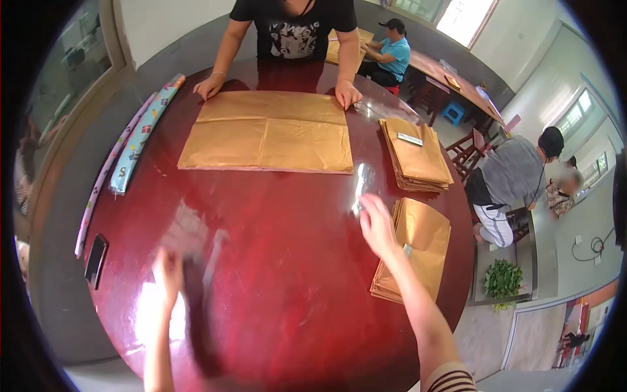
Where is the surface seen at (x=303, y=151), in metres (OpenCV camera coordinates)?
(-0.052, -0.128, 0.541)

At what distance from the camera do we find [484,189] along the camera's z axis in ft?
2.94

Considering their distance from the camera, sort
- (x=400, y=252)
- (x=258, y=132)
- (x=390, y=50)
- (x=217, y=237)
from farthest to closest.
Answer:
(x=390, y=50) > (x=258, y=132) > (x=217, y=237) > (x=400, y=252)

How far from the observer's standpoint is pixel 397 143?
59.4 centimetres

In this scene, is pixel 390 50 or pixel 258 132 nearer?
pixel 258 132

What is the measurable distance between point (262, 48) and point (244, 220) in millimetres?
825

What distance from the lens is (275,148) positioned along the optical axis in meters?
0.53

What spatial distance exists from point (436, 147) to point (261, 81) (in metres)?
0.84

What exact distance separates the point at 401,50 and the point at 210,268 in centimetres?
220.6

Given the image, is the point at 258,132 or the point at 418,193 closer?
the point at 258,132

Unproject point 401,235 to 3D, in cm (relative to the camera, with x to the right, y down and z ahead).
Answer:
(20.5, 9.3, 48.5)

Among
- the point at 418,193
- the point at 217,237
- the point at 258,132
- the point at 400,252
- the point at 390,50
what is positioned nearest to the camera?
the point at 400,252

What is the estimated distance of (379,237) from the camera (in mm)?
384

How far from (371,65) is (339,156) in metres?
2.13

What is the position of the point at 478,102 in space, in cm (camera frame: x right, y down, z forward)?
(219.2, -135.3, 193.2)

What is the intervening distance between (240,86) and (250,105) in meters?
0.25

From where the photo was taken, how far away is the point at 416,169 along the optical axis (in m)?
0.53

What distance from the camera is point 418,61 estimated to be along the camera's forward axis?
195.2 centimetres

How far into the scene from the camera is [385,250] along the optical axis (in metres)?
0.37

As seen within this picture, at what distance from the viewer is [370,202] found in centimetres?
42.0

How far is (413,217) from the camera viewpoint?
1.625ft

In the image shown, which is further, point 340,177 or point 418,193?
point 418,193

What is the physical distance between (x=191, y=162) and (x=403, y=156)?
611 mm
